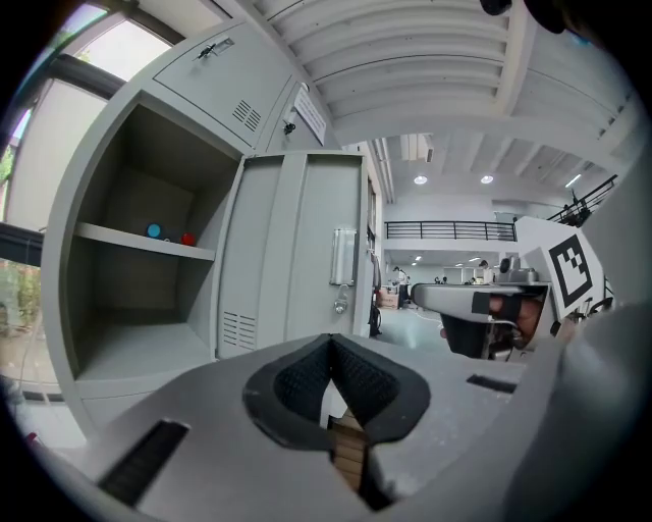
The distance from the spot at pixel (447, 225) to the railed mezzanine located at (448, 230) is 0.23 m.
The nearer to the camera, of the spot at pixel (324, 278) and the railed mezzanine located at (448, 230), is the spot at pixel (324, 278).
Of the spot at pixel (360, 223) and the spot at pixel (397, 313), the one in front from the camera's view is the spot at pixel (360, 223).
Of the spot at pixel (447, 225) and the spot at pixel (352, 127), the one with the larger depth is the spot at pixel (447, 225).
From the viewpoint of this photo, the spot at pixel (393, 154) is 4.66 m away.
The real-world distance between the spot at pixel (352, 127) and the spot at pixel (397, 313) is approximately 4.19 m.
